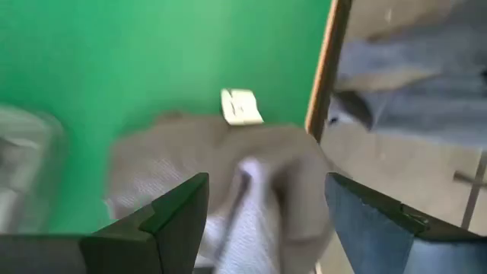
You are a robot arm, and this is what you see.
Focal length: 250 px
How much should the claw move across and up or down to aim at the white tag at (239, 102)? Measure in mm.
18 to the left, 2 up

Camera-to-white tag at (239, 102) range? Measure in mm.
269

